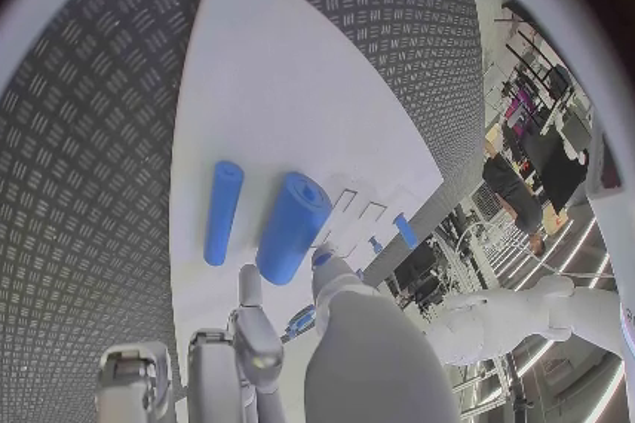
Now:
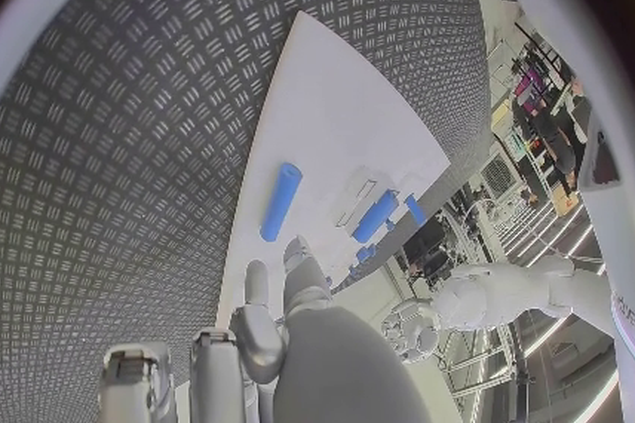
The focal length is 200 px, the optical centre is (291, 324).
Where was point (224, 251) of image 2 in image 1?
[171, 274]
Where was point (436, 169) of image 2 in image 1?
[429, 186]
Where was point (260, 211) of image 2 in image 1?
[206, 225]
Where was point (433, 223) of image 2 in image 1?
[425, 248]
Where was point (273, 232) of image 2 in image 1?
[219, 251]
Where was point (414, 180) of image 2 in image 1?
[405, 197]
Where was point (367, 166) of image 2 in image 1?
[346, 173]
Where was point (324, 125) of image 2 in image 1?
[280, 111]
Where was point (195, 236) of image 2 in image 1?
[128, 256]
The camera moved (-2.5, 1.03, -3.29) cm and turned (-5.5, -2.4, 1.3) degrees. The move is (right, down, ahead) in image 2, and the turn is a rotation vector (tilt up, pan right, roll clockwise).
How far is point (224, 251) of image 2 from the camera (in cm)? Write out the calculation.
Same point in image 1: (171, 274)
Lens distortion: too large to triangulate
Depth ≈ 16.0 cm
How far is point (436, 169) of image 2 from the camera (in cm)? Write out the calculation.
Same point in image 1: (429, 186)
Lens distortion: too large to triangulate
Depth ≈ 24.7 cm
